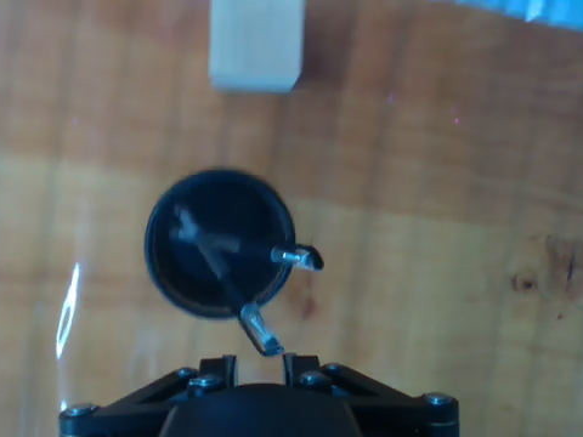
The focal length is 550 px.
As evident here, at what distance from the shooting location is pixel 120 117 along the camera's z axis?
1.313ft

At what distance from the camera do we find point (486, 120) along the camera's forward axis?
436mm

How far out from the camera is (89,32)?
39.1 centimetres

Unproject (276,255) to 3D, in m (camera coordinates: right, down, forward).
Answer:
(-0.009, 0.022, 0.321)

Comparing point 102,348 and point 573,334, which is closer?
point 102,348

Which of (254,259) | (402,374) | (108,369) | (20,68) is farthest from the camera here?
(402,374)

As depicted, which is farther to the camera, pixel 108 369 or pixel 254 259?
pixel 108 369

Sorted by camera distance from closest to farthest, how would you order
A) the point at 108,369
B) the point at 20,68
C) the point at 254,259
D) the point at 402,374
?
the point at 254,259
the point at 20,68
the point at 108,369
the point at 402,374

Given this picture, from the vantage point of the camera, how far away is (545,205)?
17.70 inches

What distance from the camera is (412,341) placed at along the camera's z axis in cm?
44.4

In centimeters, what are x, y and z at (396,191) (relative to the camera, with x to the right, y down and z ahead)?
(8.2, -2.1, 43.2)

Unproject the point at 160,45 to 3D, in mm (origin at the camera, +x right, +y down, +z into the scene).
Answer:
(-96, -127, 399)

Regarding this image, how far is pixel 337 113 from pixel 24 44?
23.2cm

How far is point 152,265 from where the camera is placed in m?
0.32

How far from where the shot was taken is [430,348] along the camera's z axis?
44.7 centimetres

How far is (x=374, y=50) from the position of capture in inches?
16.51

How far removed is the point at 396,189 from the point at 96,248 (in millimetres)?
234

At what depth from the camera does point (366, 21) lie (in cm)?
41.6

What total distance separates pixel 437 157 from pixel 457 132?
2.4 cm

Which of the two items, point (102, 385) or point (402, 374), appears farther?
point (402, 374)

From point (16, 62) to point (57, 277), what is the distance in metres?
0.16

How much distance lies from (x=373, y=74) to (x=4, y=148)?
0.914ft

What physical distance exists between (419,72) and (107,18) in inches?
9.28
